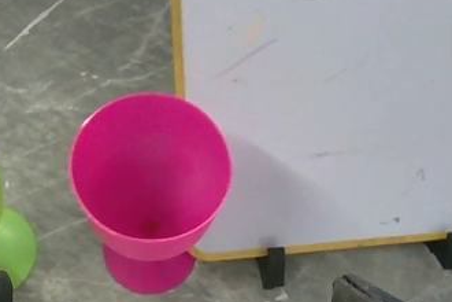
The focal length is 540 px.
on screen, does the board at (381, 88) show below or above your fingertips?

above

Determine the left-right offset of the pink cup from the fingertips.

left 0.9 inches

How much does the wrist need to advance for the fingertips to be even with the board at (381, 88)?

9.4 inches

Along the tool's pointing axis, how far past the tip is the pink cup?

6.3 inches

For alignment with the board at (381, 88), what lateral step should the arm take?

right 5.5 inches

